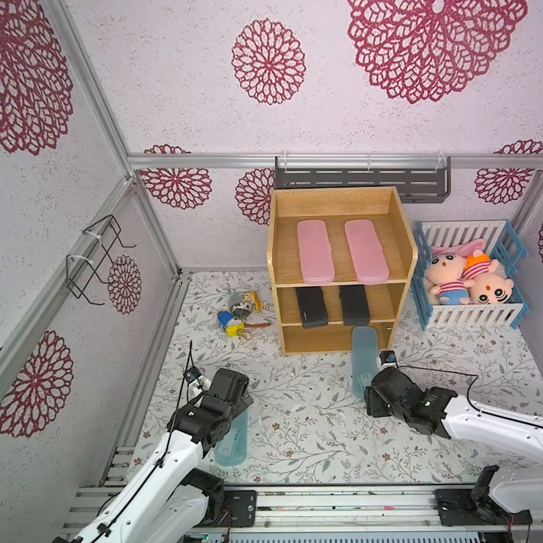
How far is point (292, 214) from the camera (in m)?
0.92
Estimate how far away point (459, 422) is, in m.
0.56
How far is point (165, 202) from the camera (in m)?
1.07
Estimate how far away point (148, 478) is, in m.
0.48
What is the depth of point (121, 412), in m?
0.95
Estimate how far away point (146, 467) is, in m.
0.50
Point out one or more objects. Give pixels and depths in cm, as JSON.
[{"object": "black pencil case", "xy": [356, 294], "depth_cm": 92.5}, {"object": "orange striped plush toy", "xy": [487, 284], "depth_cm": 101.0}, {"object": "grey plush keychain toy", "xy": [240, 308], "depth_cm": 105.5}, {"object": "blue white toy crate", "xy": [505, 245], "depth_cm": 115.4}, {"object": "pink plush pig toy", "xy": [445, 267], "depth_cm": 103.5}, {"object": "blue yellow keychain toy", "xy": [234, 327], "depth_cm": 102.8}]
